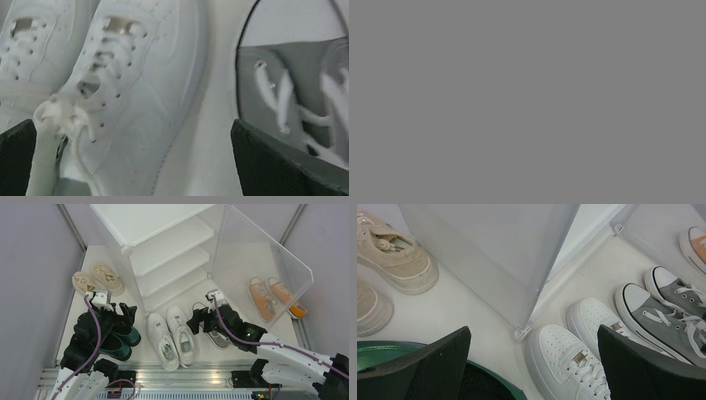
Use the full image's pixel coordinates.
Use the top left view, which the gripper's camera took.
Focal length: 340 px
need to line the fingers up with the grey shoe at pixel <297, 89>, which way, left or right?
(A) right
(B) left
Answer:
A
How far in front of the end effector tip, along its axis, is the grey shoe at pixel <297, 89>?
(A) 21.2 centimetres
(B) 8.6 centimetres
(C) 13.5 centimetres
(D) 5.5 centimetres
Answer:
D
